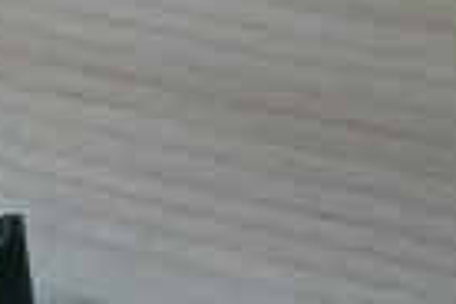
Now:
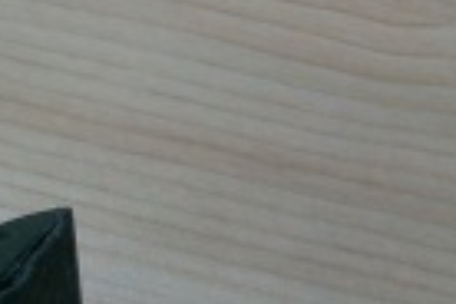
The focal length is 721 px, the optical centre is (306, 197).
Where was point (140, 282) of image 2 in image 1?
[55, 262]
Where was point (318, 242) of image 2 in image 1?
[286, 206]
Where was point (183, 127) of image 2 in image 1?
[119, 58]
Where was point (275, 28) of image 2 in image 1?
out of view
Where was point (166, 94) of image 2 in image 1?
[100, 16]
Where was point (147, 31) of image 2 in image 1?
out of view
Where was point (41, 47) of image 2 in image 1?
out of view
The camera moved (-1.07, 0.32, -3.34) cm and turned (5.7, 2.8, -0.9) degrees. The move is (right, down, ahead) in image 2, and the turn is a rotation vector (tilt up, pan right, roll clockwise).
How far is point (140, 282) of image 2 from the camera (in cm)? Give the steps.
Same point in image 1: (55, 262)
Lens distortion: small
With the camera's turn undone = (55, 262) rotated by (-5.7, -2.8, 0.9) degrees = (9, 333)
Parallax in x = 9 - 140 = -131 px
Pixels from centre = 9 - 306 = -297 px
Depth = (focal length · move right - pixels from centre · move ahead) / parallax = (721 · (-1.07) - (-297) · (-3.34)) / (-131) = (-771.47 - 991.98) / (-131) = -1763.45 / (-131) = 13.5 cm
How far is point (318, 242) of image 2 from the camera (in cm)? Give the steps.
Same point in image 1: (286, 206)
Lens distortion: small
With the camera's turn undone = (286, 206) rotated by (-5.7, -2.8, 0.9) degrees = (250, 278)
Parallax in x = 250 - 318 = -68 px
Pixels from centre = 250 - 306 = -56 px
Depth = (focal length · move right - pixels from centre · move ahead) / parallax = (721 · (-1.07) - (-56) · (-3.34)) / (-68) = (-771.47 - 187.04) / (-68) = -958.51 / (-68) = 14.1 cm
